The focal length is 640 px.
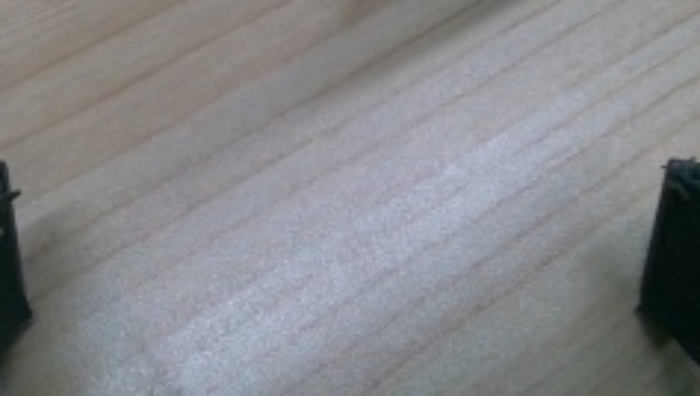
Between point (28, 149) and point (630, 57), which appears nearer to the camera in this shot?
point (28, 149)

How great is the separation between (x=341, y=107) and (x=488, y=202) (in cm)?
2.9

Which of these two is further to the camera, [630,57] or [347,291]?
[630,57]

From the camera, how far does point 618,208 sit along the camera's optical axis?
0.11 meters

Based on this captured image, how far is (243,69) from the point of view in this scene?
0.11m

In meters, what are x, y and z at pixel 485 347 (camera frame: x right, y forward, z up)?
(0.019, 0.099, -0.022)

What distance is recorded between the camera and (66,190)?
0.10 meters

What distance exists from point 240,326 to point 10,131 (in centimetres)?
5.2

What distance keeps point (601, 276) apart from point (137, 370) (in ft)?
0.23

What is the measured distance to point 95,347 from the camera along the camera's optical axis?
9.2cm

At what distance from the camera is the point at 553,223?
4.26 inches

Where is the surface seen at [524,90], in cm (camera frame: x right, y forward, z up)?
(3.0, 11.7, 1.9)

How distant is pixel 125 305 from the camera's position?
9.4 centimetres

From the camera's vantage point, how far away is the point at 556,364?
100 mm

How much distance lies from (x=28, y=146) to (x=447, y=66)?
0.245ft

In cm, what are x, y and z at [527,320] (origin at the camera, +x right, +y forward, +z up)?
(2.6, 10.2, -1.8)

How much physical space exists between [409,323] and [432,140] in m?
0.03

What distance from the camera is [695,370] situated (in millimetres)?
102

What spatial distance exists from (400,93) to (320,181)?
2.2 cm

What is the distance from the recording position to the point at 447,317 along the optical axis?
0.10 meters

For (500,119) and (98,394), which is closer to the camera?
(98,394)
